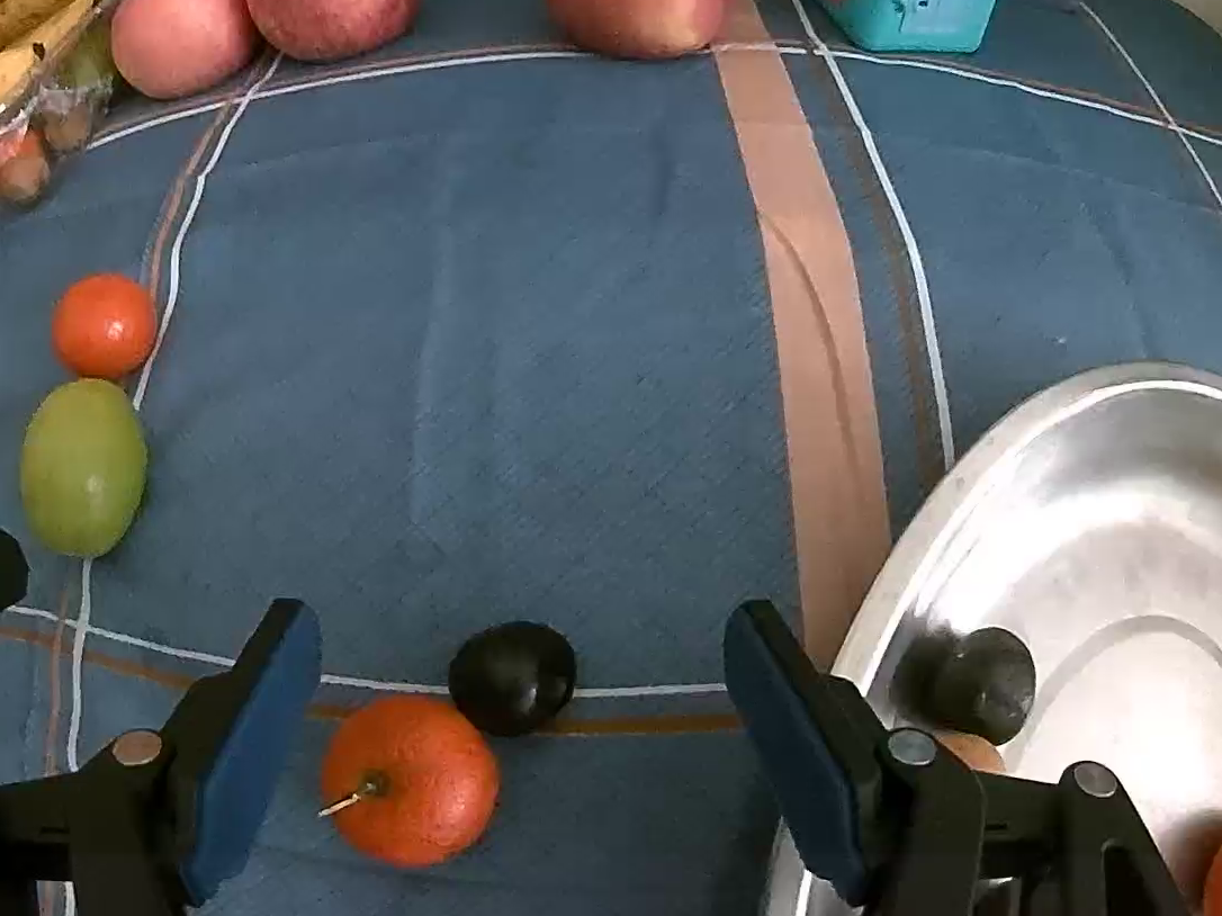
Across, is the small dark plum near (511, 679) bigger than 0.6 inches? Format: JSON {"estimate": true}
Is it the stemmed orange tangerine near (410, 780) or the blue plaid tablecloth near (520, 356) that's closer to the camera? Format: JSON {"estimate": "stemmed orange tangerine"}
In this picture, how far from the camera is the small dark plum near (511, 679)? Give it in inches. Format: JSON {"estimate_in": 5.1}
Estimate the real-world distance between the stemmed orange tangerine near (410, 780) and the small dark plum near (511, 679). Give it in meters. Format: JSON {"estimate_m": 0.029}
